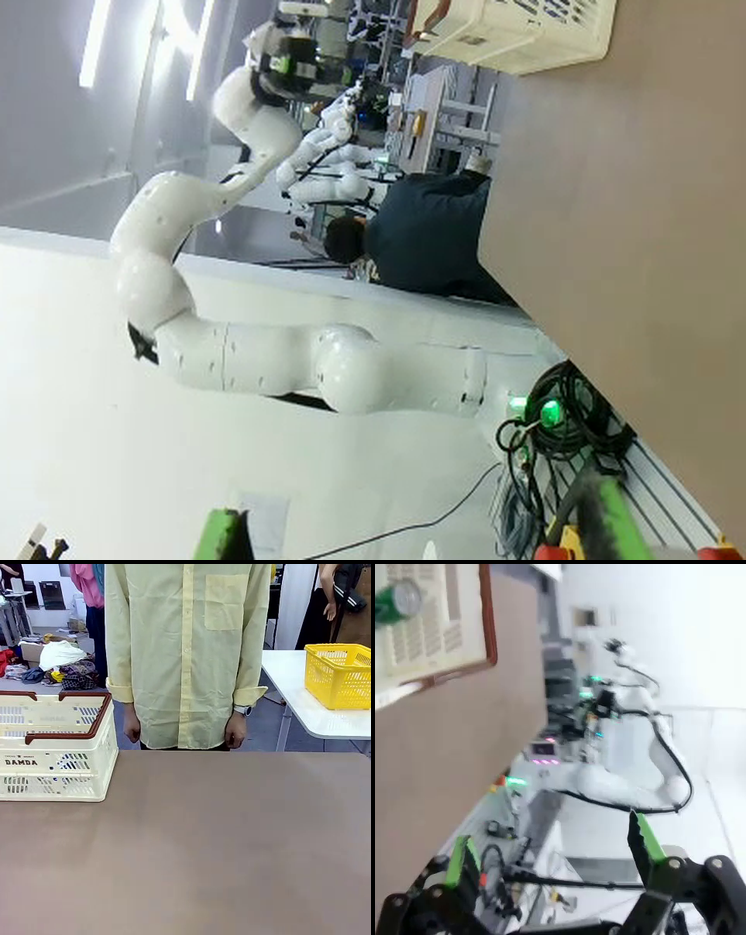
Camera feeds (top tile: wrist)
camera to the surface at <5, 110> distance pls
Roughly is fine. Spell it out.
two hundred fourteen centimetres
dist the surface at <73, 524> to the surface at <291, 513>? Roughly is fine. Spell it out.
eighty-three centimetres
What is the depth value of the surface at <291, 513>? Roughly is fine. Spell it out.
one hundred ninety-nine centimetres
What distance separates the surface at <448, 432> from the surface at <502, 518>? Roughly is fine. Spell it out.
eighty-eight centimetres
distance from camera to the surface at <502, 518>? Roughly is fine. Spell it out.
one hundred seven centimetres
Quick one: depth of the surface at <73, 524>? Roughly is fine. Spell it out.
one hundred ninety-seven centimetres
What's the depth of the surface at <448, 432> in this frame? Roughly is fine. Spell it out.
one hundred ninety-five centimetres
